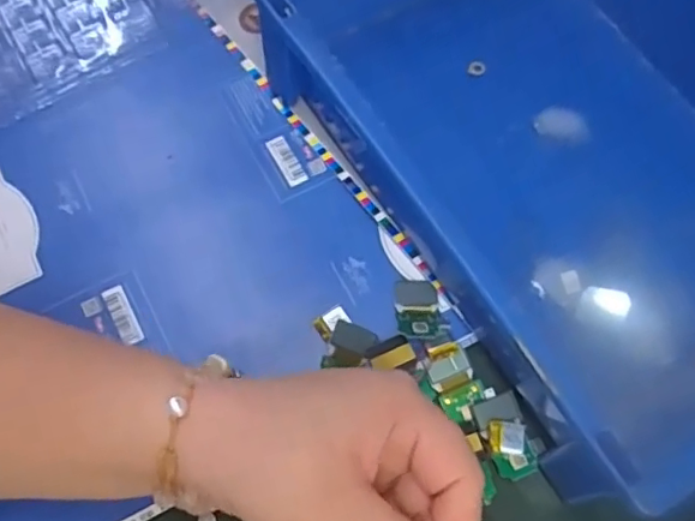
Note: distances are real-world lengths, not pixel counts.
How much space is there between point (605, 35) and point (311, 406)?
0.299 m

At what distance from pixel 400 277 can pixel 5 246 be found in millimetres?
213

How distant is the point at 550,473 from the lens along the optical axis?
310 millimetres

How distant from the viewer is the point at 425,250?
0.354 meters

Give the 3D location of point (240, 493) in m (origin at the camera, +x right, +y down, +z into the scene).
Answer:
(-0.038, 0.083, 0.234)

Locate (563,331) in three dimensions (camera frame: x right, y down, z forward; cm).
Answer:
(10.4, 3.6, 32.7)

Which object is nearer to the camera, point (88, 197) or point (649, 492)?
point (649, 492)

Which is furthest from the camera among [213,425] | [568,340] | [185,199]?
[185,199]

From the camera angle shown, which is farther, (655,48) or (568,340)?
(655,48)

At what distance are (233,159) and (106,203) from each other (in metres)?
0.073

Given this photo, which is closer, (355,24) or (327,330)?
(327,330)

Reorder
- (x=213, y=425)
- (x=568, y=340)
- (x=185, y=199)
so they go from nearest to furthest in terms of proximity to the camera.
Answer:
(x=213, y=425) < (x=568, y=340) < (x=185, y=199)

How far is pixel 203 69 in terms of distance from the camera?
0.404m

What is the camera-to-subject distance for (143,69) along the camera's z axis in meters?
0.406

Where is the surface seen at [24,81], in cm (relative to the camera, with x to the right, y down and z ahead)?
(-18.7, -10.2, 39.9)

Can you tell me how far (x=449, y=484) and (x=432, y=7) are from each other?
28.5 cm

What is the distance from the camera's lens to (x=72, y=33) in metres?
0.415

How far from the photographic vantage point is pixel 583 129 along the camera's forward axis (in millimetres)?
382

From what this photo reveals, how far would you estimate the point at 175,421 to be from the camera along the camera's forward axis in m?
0.247

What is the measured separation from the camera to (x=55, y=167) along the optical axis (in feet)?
1.253

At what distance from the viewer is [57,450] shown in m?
0.252

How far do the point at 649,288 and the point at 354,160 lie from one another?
16.6 centimetres

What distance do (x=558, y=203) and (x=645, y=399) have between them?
0.349ft
